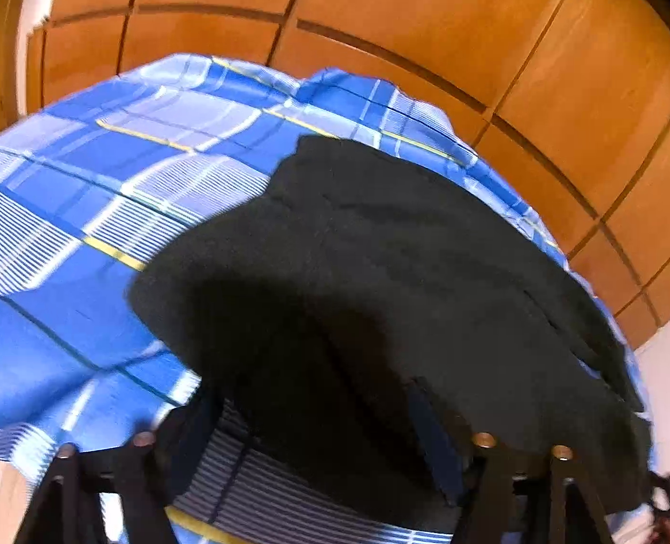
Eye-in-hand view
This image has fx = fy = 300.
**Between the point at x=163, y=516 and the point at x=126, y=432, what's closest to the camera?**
the point at x=163, y=516

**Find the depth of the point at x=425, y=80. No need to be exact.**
430 mm

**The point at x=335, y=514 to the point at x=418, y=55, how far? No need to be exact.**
602 mm

